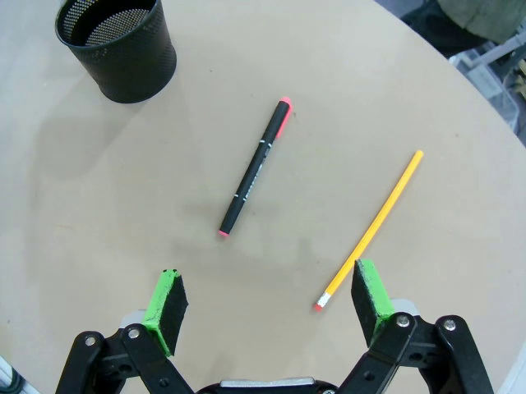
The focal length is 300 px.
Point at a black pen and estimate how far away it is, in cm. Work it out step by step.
Location: (256, 168)
Edge pixels: (221, 235), (289, 99)
Size in pixels = √((289 - 221)² + (235 - 99)²) = 152 px
Real size ≈ 13.3 cm
Distance from the camera = focal length × real size / size in pixels = 300 × 13.3 / 152 = 26.2 cm
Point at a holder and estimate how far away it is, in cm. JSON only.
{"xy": [119, 45], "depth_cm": 15.8}
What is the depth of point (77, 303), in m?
0.220
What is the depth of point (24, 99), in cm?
22.6
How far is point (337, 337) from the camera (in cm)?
25.0
